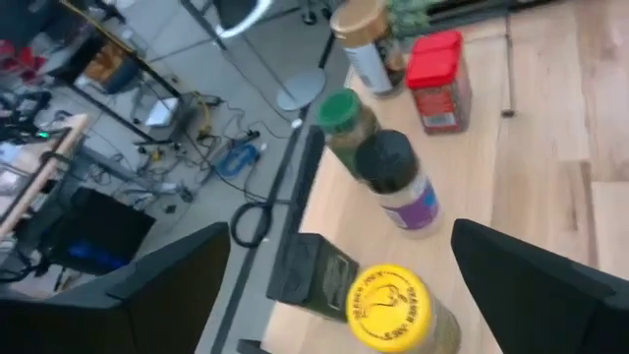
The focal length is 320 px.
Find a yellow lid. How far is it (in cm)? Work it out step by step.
Location: (389, 314)
Opposite edges: (347, 308), (429, 308)
Apparent span = 429 - 347 = 82 px
True span ≈ 4.7 cm
Depth = focal length * true span / apparent span = 320 * 4.7 / 82 = 18.3 cm
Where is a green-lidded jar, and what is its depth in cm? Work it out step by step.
Location: (348, 122)
Opposite edges: (330, 147), (372, 112)
Apparent span = sqrt((372 - 330)^2 + (147 - 112)^2) = 55 px
True span ≈ 5.2 cm
Depth = focal length * true span / apparent span = 320 * 5.2 / 55 = 30.3 cm
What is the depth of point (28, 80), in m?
1.994
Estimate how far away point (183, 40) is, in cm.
358.1
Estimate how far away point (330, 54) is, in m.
2.287
